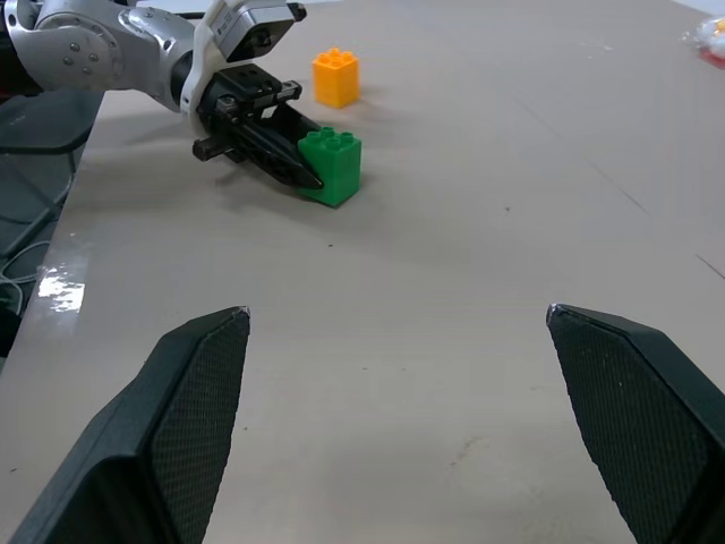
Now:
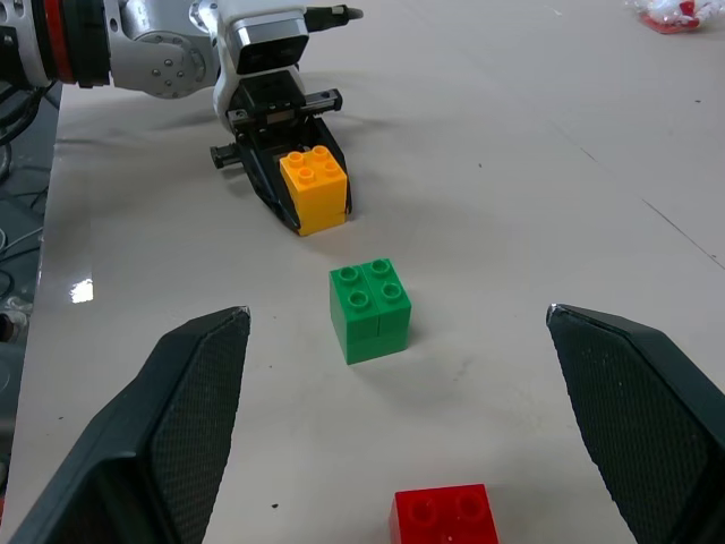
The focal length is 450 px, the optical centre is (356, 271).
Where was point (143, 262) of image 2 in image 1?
[138, 281]
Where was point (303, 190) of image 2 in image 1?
moved
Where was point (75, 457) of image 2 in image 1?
on the gripper
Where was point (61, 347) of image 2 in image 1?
[39, 364]
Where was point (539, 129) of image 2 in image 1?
[576, 166]
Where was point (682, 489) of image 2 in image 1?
on the gripper
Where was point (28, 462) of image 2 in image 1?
out of view
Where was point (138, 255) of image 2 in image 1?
[135, 273]
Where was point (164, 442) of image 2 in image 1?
on the gripper
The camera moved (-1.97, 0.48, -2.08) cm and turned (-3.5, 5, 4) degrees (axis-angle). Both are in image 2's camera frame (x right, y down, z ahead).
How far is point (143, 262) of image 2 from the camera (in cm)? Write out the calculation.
Match in image 1: (138, 281)
Lens distortion: small
Corrected for the turn = (138, 281) rotated by (3.5, -5, -4) degrees = (88, 271)
Shift in x = 88 - 143 = -55 px
Pixels from centre = 88 - 356 = -268 px
Depth = (focal length * move right - pixels from centre * move ahead) / shift = (450 * (-1.97) - (-268) * (-2.08)) / (-55) = (-886.5 - 557.44) / (-55) = -1443.94 / (-55) = 26.3 cm
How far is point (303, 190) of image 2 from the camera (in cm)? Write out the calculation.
Match in image 1: it moved, so can't triangulate
Estimated depth ~ 24.2 cm
